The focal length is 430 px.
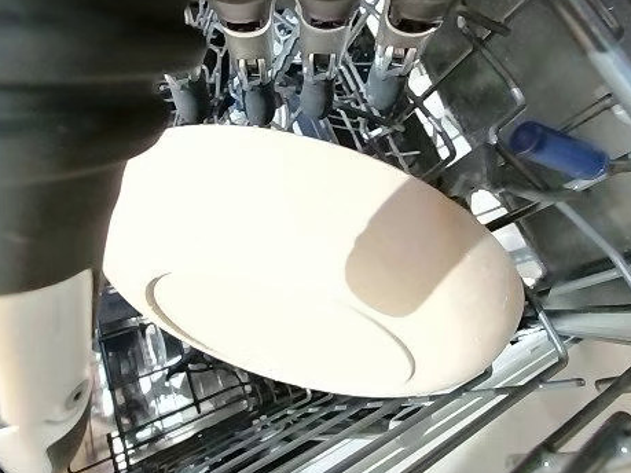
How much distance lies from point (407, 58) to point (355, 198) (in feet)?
0.169

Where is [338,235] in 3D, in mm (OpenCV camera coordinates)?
(6, 0, 113)

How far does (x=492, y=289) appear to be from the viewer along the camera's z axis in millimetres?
127

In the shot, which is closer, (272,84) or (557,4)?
(557,4)

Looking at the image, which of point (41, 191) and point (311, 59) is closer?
point (41, 191)

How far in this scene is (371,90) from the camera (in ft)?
0.492

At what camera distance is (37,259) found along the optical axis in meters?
0.056

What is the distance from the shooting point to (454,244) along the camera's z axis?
4.58 inches

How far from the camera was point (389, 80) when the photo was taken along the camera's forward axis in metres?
0.142

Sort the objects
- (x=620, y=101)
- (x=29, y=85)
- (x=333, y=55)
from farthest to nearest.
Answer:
1. (x=333, y=55)
2. (x=620, y=101)
3. (x=29, y=85)

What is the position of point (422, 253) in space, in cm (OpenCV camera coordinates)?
(2.7, 0.4, 11.5)

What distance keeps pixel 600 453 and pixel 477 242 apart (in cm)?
6.8

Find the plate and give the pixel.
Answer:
(311, 271)

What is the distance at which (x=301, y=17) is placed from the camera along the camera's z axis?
12.3cm

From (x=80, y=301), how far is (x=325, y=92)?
0.119 m

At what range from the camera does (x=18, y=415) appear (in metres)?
0.067

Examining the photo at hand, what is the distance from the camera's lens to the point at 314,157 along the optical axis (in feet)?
0.355

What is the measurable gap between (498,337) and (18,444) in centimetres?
13.1
